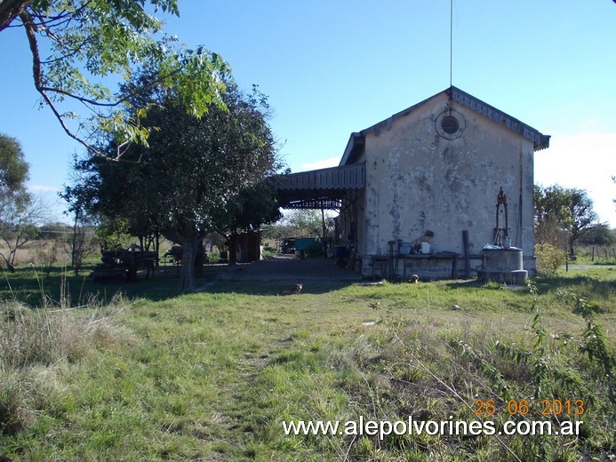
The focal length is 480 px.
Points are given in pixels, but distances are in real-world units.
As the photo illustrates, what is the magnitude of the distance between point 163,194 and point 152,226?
1841 mm

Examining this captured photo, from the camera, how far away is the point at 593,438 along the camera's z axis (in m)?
4.09

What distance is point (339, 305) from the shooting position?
1198 centimetres

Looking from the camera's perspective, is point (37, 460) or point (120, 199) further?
point (120, 199)

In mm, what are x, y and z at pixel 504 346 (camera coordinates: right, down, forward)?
(1734, 1016, 4211)

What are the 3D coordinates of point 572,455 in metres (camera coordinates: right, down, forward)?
(2.06, 1.75, 3.71)

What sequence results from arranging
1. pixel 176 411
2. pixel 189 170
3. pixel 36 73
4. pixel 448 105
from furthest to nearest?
pixel 448 105, pixel 189 170, pixel 36 73, pixel 176 411

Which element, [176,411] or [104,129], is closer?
[176,411]

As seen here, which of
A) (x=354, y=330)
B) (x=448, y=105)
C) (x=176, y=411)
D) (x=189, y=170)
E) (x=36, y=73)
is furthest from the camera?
(x=448, y=105)

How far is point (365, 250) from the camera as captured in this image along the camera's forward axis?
57.8ft

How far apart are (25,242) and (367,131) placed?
20.3 meters

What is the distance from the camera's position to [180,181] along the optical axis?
41.1 feet

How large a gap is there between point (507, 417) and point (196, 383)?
333 centimetres

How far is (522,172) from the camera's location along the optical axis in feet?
58.7

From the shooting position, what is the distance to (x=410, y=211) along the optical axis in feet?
57.7

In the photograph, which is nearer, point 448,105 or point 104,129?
point 104,129

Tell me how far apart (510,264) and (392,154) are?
18.7 ft

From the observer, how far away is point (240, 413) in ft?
15.7

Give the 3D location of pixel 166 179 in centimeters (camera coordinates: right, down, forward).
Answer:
(-373, -137, 1259)

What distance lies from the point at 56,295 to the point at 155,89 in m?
6.46

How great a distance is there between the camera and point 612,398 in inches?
144

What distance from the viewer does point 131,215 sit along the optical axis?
1365 centimetres

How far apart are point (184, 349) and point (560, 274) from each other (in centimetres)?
1768
